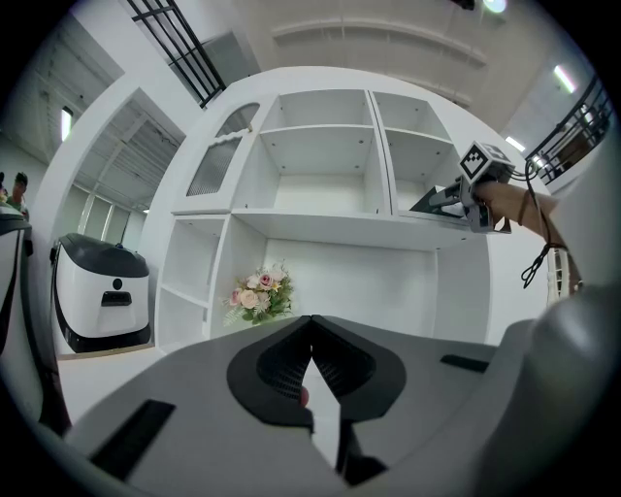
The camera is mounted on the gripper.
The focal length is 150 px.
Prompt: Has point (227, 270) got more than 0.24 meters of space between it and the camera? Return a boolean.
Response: true

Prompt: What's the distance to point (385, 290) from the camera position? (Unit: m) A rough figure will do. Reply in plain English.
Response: Its depth is about 0.48 meters.

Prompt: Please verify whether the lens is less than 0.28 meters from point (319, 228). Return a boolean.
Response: false

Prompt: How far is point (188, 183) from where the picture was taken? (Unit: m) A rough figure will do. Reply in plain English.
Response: I'd estimate 0.42 meters.

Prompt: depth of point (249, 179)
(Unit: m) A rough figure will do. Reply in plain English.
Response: Looks like 0.42 meters.

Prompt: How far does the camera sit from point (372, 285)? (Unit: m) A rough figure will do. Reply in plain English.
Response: 0.49 meters or so.

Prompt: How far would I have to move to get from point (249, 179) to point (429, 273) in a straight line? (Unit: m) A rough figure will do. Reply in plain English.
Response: About 0.72 meters apart.

